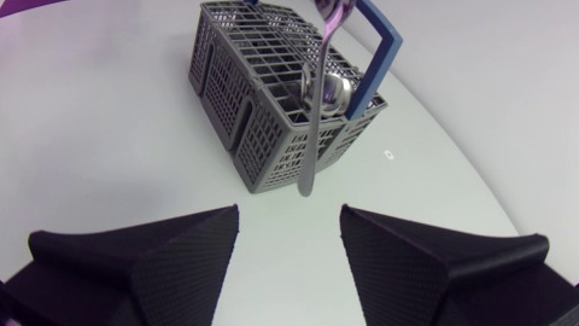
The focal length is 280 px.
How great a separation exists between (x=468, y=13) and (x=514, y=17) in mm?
116

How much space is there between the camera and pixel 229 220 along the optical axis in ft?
0.377

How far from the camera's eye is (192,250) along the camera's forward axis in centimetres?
7.7

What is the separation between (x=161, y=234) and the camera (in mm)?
70

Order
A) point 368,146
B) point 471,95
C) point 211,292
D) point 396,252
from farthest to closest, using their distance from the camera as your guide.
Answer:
point 471,95, point 368,146, point 211,292, point 396,252

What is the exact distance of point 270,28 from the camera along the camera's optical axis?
30.0 centimetres

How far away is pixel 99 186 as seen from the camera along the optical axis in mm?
235

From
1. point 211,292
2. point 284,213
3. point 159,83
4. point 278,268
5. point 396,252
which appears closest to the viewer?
point 396,252

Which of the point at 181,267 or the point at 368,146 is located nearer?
the point at 181,267

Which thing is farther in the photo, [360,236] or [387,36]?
[387,36]

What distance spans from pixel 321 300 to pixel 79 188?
0.906ft

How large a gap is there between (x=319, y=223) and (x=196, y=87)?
0.242 metres

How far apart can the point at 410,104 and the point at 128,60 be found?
59.1 centimetres

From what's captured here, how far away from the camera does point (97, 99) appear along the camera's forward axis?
287 mm

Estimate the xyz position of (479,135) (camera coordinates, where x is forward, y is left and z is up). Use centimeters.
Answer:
(53.7, -45.1, 5.6)

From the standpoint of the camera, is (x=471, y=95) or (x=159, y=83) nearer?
(x=159, y=83)

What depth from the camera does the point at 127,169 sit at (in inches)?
10.21

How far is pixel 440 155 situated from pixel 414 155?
9.6 cm

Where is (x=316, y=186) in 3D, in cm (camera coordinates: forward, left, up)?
(34.7, -3.4, -3.0)

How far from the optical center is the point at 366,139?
444 millimetres

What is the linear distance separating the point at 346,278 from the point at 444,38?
0.574m

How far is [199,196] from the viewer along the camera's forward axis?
0.278 meters

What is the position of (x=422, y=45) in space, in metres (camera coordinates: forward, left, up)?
(0.577, -0.332, 0.286)
